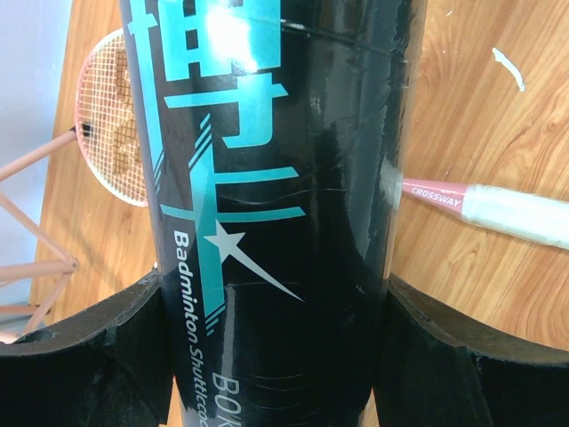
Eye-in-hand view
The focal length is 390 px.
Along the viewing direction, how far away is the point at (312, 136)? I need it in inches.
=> 2.6 in
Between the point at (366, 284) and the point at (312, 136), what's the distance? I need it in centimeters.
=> 3.7 cm
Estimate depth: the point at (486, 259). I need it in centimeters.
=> 25.2 cm
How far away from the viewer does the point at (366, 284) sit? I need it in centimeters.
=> 8.6 cm
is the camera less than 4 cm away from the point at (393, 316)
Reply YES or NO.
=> NO
